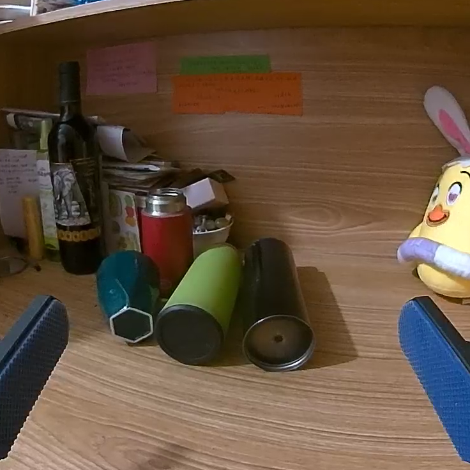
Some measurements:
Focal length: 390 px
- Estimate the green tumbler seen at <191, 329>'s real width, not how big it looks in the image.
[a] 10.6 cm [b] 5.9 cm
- b
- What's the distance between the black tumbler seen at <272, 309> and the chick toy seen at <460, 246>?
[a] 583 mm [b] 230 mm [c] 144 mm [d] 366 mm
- b
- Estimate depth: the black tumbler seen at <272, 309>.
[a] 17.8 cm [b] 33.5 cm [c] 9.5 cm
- b
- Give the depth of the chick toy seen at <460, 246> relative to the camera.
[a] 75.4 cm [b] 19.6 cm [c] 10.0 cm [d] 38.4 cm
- d
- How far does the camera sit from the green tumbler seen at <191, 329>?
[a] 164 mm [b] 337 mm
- b
